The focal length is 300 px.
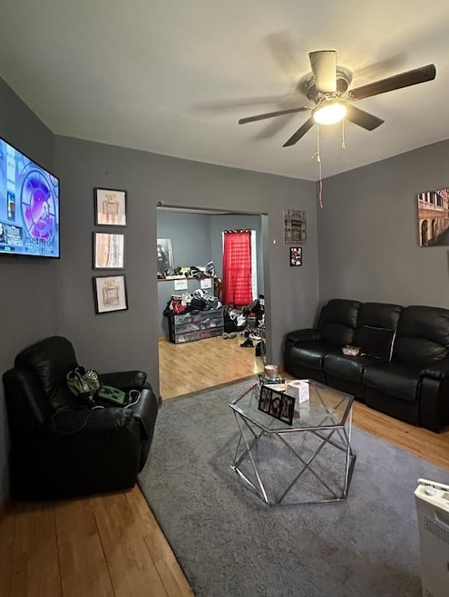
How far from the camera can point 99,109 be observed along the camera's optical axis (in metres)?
2.33

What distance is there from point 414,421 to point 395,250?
1939 mm

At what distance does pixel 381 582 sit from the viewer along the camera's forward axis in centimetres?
151

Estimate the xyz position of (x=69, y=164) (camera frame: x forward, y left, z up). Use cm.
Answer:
(288, 146, 130)

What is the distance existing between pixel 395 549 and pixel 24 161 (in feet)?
10.4

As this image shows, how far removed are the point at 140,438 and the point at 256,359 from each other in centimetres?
291

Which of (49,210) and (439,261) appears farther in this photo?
(439,261)

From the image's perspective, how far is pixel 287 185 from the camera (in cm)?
422

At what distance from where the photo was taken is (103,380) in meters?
2.87

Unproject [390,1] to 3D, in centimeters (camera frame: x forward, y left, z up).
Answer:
(124, -80, 144)

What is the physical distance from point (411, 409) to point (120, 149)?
12.5 feet

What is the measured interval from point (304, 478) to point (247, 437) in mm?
694

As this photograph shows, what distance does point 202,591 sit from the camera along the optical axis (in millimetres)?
1559

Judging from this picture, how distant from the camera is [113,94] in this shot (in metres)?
2.12

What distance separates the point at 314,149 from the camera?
312cm

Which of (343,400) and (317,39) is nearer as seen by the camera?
(317,39)

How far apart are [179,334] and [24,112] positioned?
440 centimetres

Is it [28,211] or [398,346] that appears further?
[398,346]

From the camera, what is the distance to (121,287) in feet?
10.6

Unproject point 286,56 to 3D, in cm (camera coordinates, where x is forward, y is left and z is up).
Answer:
(164, -37, 147)

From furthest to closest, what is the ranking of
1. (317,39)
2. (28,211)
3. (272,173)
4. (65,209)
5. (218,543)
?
(272,173)
(65,209)
(28,211)
(218,543)
(317,39)

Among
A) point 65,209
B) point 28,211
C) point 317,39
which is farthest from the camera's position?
point 65,209

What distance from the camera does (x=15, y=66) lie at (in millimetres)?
1827
